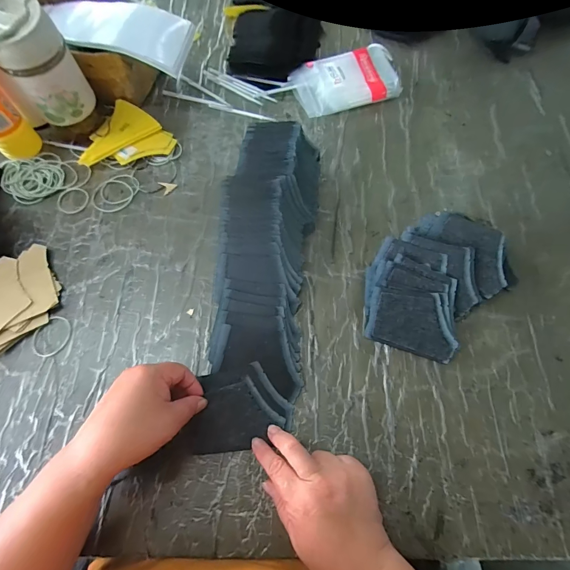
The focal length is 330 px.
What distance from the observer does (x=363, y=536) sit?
0.898 ft

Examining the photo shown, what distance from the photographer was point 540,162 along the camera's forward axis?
1.635 feet

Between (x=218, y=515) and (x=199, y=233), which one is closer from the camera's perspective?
(x=218, y=515)

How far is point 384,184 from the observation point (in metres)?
0.482

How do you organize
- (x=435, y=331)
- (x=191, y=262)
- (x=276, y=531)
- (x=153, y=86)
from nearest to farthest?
(x=276, y=531), (x=435, y=331), (x=191, y=262), (x=153, y=86)

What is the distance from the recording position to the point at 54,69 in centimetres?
39.9

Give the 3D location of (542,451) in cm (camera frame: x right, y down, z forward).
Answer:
(27.7, 17.9, 35.1)

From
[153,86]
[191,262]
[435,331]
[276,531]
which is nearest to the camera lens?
[276,531]

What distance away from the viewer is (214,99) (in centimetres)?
53.6

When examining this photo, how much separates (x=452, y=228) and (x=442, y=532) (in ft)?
1.092

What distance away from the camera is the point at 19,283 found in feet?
1.279

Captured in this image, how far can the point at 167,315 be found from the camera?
399 mm

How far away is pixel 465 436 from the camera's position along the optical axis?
1.165 ft

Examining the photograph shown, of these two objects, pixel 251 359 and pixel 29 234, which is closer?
pixel 251 359

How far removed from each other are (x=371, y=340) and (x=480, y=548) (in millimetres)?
223

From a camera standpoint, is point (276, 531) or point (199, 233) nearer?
point (276, 531)

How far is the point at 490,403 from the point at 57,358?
1.633 feet

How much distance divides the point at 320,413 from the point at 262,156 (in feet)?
1.074

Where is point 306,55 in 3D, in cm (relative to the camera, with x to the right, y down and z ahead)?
(3.6, -39.3, 55.7)

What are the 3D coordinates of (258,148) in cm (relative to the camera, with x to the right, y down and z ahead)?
(-3.6, -18.1, 43.3)

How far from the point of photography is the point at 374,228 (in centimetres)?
45.3

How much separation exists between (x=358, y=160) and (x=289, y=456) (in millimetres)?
416

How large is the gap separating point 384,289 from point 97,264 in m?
0.366
